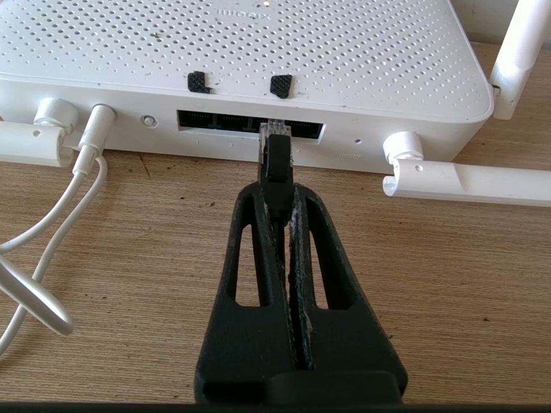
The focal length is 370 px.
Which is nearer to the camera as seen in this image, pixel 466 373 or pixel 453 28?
pixel 466 373

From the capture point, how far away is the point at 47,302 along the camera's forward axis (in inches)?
4.28

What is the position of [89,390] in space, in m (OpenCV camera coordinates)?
(-0.059, 0.059, 0.111)

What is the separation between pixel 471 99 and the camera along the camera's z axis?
158 mm

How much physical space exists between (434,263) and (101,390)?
0.13m

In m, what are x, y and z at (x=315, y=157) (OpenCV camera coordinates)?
(0.017, -0.021, 0.167)

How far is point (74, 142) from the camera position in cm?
14.8

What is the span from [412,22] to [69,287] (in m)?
0.19

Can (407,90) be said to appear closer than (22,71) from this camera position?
No

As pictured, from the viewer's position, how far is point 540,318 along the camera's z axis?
0.15 m

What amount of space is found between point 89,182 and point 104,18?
0.07 meters

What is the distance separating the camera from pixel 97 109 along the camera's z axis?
0.14 metres

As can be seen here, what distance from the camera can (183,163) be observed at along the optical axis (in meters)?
0.16

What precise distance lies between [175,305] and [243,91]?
0.274 ft

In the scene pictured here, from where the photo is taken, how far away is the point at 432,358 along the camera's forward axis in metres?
0.13

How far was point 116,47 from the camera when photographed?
5.65 inches

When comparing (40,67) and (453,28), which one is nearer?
(40,67)

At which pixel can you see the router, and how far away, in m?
(228, 52), 0.151 m
